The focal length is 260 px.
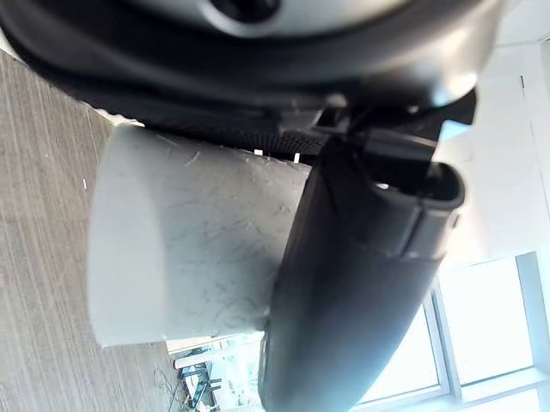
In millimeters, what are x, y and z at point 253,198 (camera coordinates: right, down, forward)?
(-11, -5, 87)

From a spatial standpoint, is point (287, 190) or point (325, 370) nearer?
point (325, 370)

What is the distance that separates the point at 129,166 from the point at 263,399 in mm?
82

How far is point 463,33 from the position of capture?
0.04m

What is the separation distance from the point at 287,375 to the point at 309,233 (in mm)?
41

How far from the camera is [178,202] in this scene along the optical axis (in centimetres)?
8.0

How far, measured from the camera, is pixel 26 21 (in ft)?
0.14

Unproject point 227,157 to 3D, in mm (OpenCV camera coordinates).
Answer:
(-20, -20, 88)

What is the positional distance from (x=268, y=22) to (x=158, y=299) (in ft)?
0.24

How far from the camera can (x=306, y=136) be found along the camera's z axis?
0.226 ft

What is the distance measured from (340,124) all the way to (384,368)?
6.3cm

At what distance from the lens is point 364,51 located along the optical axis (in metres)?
0.04

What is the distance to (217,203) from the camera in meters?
0.08

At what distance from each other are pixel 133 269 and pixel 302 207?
5.1 cm

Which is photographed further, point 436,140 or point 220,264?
point 220,264

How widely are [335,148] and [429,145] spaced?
2.0 centimetres

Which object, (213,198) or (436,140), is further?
(213,198)

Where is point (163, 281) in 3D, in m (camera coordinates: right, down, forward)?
(-0.036, 0.020, 0.077)

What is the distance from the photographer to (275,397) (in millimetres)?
76

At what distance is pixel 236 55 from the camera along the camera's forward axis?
45 mm

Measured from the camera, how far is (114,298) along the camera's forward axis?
7.4 cm
